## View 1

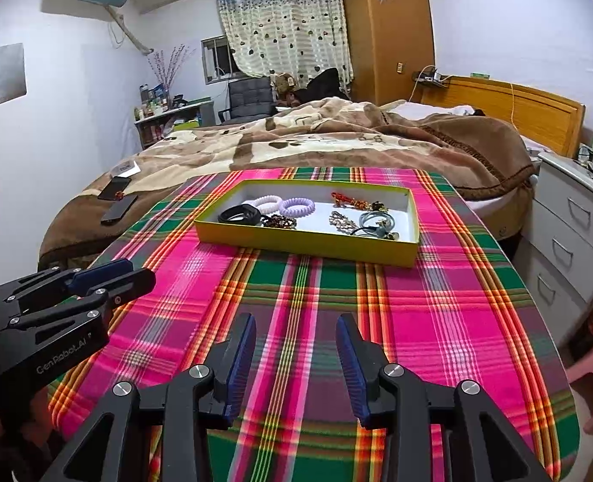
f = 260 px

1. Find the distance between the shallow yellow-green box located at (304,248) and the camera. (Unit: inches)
11.8 in
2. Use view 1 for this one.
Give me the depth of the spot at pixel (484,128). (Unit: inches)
28.0 in
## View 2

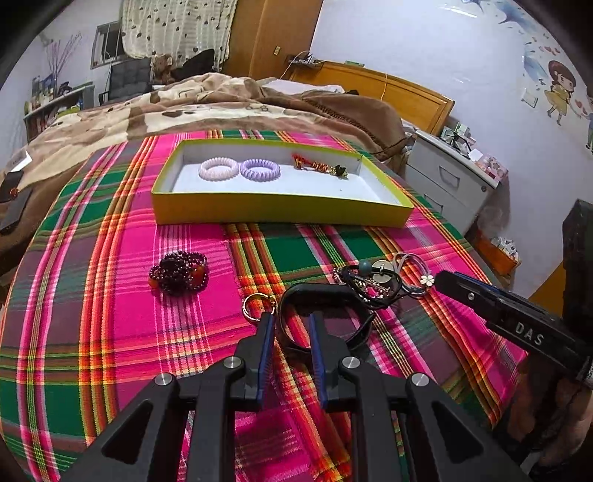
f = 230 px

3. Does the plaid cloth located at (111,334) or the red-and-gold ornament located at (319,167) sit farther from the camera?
The red-and-gold ornament
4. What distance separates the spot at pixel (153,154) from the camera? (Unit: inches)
11.1 in
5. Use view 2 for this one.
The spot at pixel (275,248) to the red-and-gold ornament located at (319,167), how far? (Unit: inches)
7.3 in
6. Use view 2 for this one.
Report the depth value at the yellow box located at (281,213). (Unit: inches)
8.2 in
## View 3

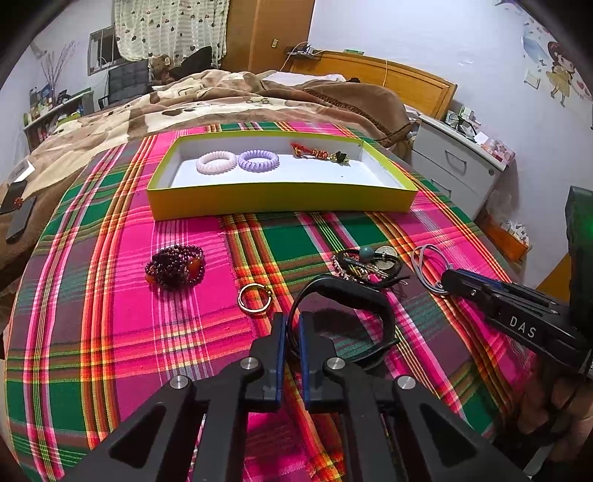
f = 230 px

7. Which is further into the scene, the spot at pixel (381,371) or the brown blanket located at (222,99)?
The brown blanket located at (222,99)
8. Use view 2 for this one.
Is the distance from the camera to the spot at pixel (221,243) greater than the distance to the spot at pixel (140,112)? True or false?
False
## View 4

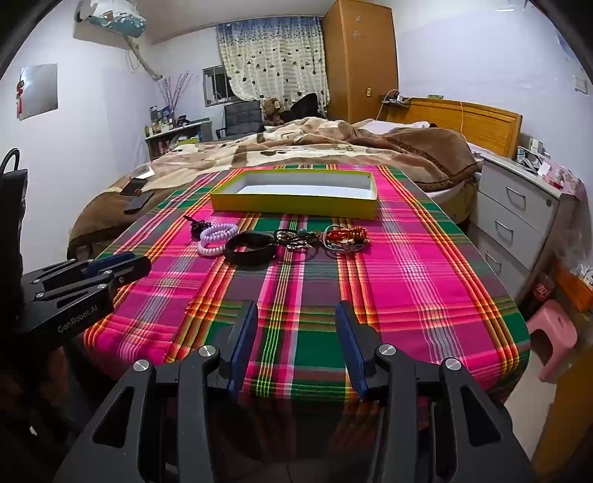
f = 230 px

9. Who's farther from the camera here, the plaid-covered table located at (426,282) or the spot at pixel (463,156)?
The spot at pixel (463,156)
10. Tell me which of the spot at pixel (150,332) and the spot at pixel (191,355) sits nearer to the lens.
The spot at pixel (191,355)
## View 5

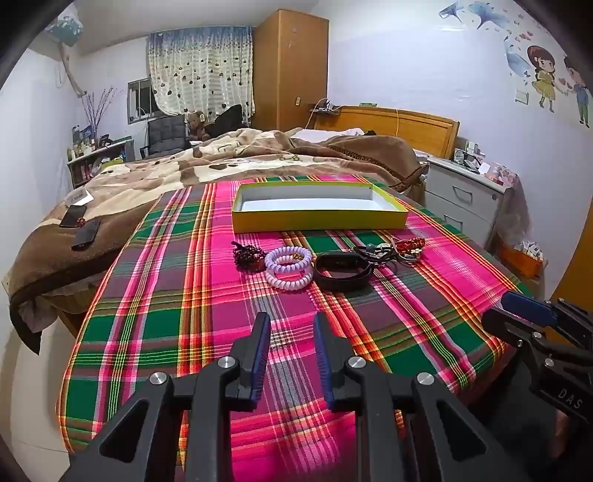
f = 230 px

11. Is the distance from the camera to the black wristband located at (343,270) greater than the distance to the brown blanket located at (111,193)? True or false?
False
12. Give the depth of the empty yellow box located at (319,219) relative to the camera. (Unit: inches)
12.9 in
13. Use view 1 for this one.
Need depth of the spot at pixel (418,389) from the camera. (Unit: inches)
2.6 in
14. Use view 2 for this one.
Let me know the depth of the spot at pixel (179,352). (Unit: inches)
4.6 in
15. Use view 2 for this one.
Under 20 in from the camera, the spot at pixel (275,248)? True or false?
True
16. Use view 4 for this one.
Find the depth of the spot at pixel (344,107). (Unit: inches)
76.7 in
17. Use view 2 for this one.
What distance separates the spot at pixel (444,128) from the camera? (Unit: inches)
35.3 in
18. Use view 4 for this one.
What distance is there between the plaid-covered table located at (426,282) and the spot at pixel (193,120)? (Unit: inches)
118.7 in
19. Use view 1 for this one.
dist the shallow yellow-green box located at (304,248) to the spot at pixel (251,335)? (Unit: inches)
7.7 in
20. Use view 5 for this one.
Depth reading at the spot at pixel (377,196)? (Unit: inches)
17.5 in
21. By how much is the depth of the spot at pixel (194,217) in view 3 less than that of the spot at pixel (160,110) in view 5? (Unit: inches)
63.9 in
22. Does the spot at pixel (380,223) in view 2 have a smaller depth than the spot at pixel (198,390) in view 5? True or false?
False
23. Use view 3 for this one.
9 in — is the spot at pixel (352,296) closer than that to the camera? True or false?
True
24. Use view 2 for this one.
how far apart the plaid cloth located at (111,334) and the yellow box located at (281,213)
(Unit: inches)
6.8 in
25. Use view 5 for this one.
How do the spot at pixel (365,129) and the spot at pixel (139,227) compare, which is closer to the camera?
The spot at pixel (139,227)
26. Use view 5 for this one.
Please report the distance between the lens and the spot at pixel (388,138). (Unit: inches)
37.6 in
